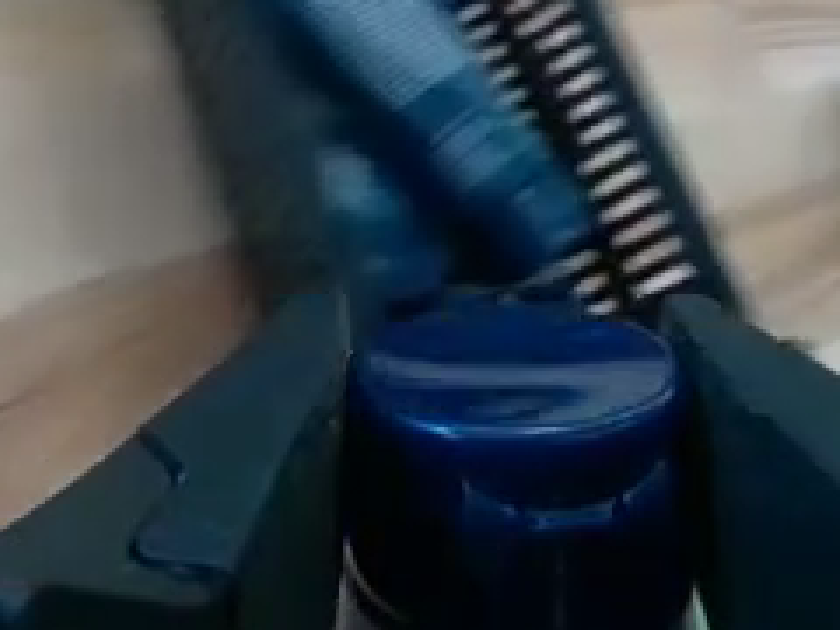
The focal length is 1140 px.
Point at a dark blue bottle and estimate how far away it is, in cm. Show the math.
Pixel: (519, 582)
Edge pixels: (348, 537), (684, 537)
Apparent size = 684 - 348 = 336 px
Physical size ≈ 2.6 cm
Distance = focal length × physical size / apparent size = 1140 × 2.6 / 336 = 8.8 cm
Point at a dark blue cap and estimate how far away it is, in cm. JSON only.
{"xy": [512, 400], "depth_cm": 8.7}
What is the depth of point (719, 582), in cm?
8.4
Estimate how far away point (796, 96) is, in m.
0.465
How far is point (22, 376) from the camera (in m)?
0.238
